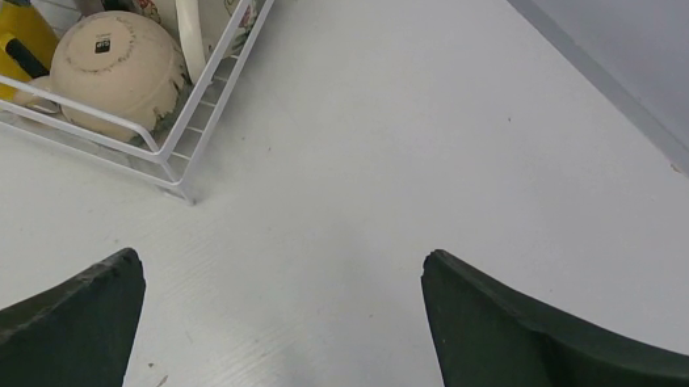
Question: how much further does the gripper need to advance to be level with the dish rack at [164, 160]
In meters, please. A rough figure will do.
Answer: 0.17 m

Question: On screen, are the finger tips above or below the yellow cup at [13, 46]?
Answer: Below

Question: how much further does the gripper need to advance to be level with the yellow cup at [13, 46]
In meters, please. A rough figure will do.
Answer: 0.25 m

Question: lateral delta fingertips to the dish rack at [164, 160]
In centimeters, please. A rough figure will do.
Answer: 9 cm left

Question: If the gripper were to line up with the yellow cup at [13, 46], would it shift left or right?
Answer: Left

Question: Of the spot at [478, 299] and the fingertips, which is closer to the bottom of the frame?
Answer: The spot at [478, 299]

